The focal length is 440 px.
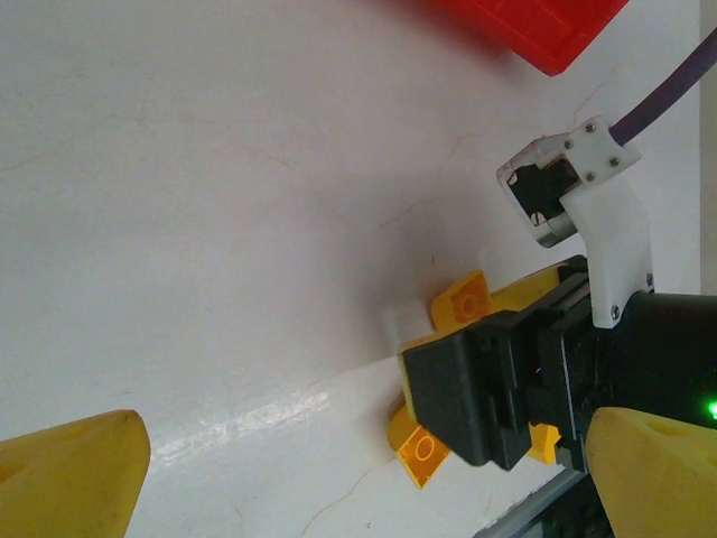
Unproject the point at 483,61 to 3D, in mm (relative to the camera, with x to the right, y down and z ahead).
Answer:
(79, -132, 280)

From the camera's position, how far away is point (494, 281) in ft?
0.97

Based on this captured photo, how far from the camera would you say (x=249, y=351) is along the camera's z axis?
19.7 centimetres

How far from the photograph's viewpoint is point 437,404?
18.9cm

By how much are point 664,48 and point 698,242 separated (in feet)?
0.74

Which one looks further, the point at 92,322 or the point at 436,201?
the point at 436,201

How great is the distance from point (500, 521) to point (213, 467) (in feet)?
0.74

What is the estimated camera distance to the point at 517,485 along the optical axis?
0.32 meters

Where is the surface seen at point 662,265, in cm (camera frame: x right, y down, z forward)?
(31.7, -0.3, 45.5)

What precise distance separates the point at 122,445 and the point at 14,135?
0.12m

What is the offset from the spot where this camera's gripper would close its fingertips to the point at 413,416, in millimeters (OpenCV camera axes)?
(24, 34, 113)

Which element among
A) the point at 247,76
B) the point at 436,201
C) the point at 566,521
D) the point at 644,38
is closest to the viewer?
the point at 247,76

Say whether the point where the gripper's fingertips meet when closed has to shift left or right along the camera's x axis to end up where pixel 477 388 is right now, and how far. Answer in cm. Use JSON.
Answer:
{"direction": "right", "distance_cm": 4.6}

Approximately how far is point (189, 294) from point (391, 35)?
0.561 ft

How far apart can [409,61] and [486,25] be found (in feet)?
0.14

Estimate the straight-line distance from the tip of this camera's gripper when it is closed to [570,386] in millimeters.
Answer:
94

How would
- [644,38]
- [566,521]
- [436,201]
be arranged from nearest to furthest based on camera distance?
[436,201], [566,521], [644,38]

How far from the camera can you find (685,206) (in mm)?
485

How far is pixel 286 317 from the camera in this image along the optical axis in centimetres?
20.7

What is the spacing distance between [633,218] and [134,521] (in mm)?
230

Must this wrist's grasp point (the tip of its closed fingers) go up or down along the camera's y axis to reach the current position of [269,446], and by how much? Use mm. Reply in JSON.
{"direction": "down", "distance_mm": 48}

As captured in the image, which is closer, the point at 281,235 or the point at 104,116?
the point at 104,116

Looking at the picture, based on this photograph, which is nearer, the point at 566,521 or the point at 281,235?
the point at 281,235

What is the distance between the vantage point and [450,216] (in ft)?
0.88

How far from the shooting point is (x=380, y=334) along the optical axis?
0.24m

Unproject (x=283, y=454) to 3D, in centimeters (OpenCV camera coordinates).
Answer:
(-3.6, 8.9, 21.0)

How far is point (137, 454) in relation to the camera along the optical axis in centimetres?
9.1
